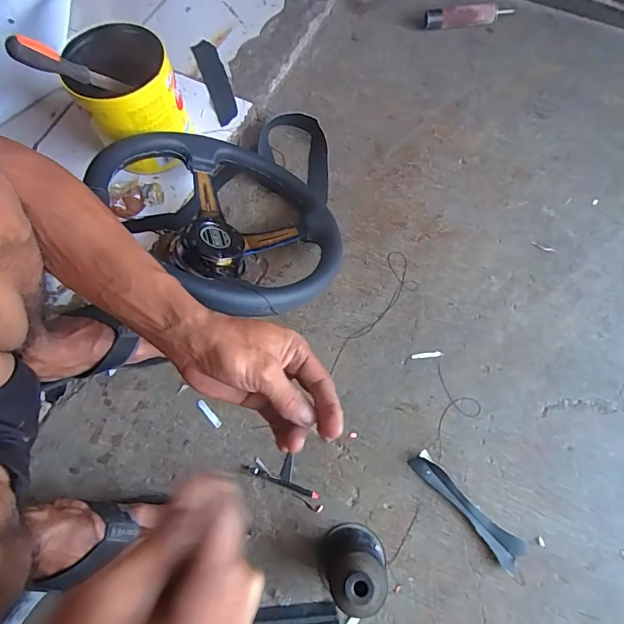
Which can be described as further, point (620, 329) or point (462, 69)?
point (462, 69)

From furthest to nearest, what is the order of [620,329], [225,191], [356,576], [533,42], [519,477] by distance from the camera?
[533,42]
[225,191]
[620,329]
[519,477]
[356,576]

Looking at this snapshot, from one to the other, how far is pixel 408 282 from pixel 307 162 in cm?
27.0

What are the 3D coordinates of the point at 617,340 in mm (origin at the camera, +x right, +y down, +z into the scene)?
(436, 41, 621)

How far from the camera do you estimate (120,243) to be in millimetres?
364

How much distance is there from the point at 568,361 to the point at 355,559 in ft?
1.328

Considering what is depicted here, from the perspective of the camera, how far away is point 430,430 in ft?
1.907

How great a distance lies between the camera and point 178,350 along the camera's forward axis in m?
0.349

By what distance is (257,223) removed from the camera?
0.701 metres

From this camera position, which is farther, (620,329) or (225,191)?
(225,191)

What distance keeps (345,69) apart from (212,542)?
2.708 feet

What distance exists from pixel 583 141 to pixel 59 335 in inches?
33.75

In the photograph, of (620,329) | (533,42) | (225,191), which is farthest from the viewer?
(533,42)

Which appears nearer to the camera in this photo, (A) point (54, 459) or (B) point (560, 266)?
(A) point (54, 459)

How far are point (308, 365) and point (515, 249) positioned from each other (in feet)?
1.525

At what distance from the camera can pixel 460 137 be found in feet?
2.450

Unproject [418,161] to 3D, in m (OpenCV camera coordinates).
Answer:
(0.177, -0.250, 0.725)

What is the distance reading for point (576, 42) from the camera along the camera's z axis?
823 mm

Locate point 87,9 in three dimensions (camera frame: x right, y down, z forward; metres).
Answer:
(-0.468, -0.631, 0.908)

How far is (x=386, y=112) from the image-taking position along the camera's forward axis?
0.762 m

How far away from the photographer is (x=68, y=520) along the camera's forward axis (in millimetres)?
499

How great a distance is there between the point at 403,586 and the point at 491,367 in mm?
301

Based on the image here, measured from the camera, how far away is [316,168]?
2.383ft
